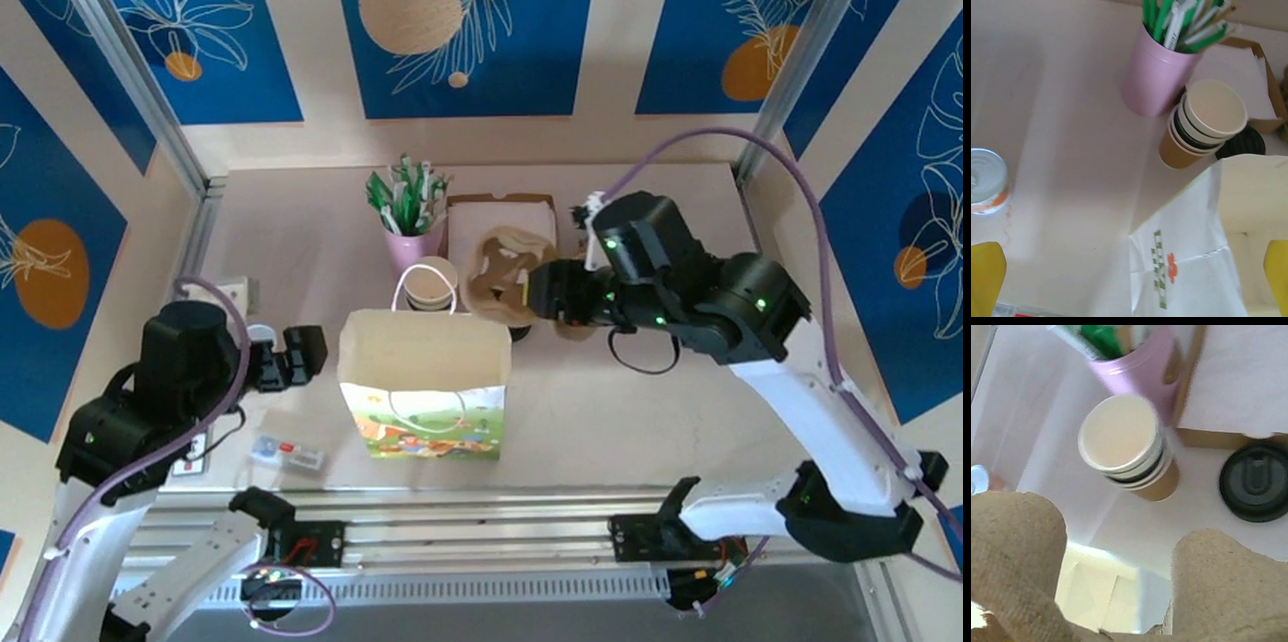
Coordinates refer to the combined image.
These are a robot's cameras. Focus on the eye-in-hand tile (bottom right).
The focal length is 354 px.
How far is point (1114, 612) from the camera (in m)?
0.490
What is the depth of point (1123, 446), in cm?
36.7
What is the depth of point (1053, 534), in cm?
8.8
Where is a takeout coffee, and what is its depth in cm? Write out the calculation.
Location: (1260, 481)
Edge pixels: (1243, 447), (1278, 517)
Span in pixels = √((1278 - 1243)² + (517 - 447)²) = 78 px
Actual span ≈ 8.9 cm
Distance = focal length × actual span / span in pixels = 354 × 8.9 / 78 = 40.4 cm
